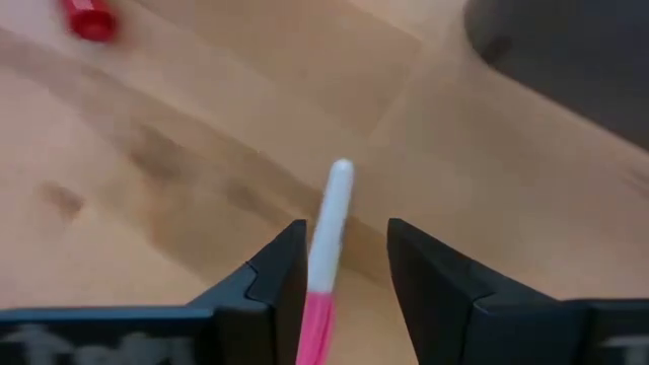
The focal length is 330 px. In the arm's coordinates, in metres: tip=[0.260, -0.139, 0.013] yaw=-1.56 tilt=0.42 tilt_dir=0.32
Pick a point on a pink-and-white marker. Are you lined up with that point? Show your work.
Pink-and-white marker: pixel (330, 233)
Spot straight below the gripper: (357, 228)
Offset right in the picture ≈ -0.010 m
Offset up in the picture ≈ -0.001 m
Picture right, in the arm's axes = (cos(yaw), sin(yaw)) = (cos(-1.56), sin(-1.56)) = (0.011, -1.000)
Picture up, in the arm's axes = (-sin(yaw), cos(yaw)) = (1.000, 0.011)
Move = offset right · picture right + offset up · picture up = -0.010 · (0.011, -1.000) + (-0.001) · (1.000, 0.011) = (-0.001, 0.010) m
New position = tip + move = (0.260, -0.139) + (-0.001, 0.010) = (0.259, -0.129) m
Distance to move = √((-0.001)² + 0.010²) = 0.010 m
Lined up (within 0.02 m)? 0.010 < 0.02, so yes
